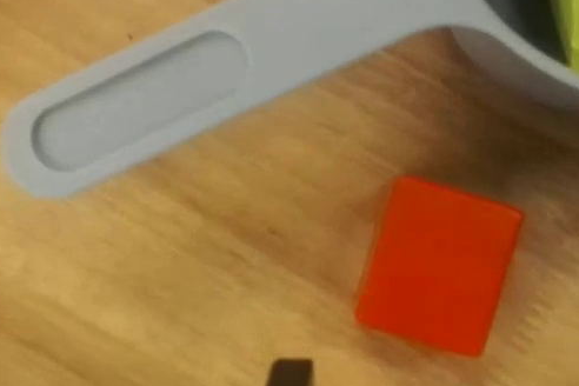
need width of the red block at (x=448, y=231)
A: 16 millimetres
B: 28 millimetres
B
